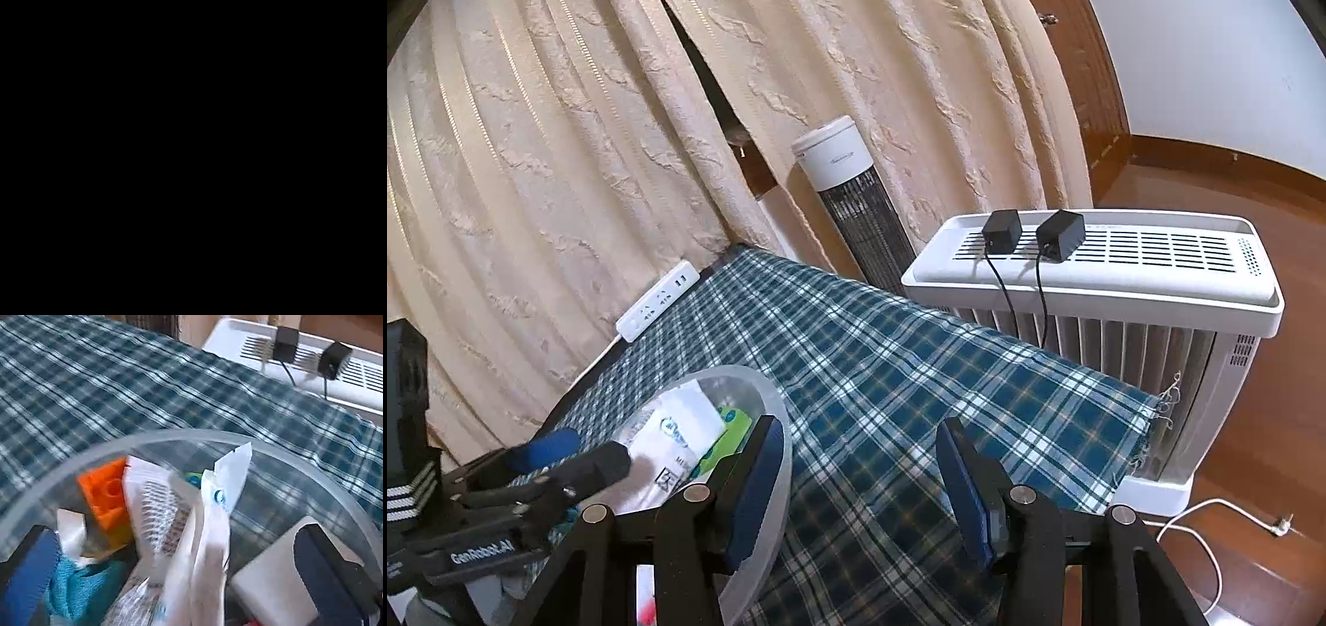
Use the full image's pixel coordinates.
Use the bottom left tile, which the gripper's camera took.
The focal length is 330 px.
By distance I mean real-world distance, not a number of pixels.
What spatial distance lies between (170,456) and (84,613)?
13.3cm

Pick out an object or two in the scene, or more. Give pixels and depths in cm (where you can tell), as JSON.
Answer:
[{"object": "desk", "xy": [13, 401], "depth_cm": 28.2}, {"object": "teal cloth", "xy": [67, 598], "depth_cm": 14.2}, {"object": "white printed packet", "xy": [170, 591], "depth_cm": 12.6}, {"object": "clear plastic bowl", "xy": [366, 526]}, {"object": "orange brick", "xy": [108, 497], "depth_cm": 17.3}, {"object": "white block", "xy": [276, 589], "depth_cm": 15.7}]

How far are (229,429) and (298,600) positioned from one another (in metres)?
0.145

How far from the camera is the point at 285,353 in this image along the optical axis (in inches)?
20.71

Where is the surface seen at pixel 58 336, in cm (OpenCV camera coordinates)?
(-15.8, -15.6, 35.1)

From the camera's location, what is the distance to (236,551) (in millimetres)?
201

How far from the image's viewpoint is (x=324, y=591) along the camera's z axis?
0.086 metres

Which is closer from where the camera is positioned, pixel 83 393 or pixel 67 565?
pixel 67 565

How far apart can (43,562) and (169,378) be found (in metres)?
0.235

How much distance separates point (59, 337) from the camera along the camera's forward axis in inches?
13.82

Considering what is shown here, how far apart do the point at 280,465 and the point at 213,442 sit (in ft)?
0.147

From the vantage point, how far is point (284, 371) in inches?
20.48

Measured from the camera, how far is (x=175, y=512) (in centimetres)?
15.3

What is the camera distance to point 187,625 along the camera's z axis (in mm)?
119

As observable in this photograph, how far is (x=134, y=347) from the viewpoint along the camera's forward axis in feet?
1.098

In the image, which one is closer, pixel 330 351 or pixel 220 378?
pixel 220 378

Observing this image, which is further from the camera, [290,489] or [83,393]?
[83,393]

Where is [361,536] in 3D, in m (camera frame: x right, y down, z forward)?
(0.097, 0.039, 0.171)
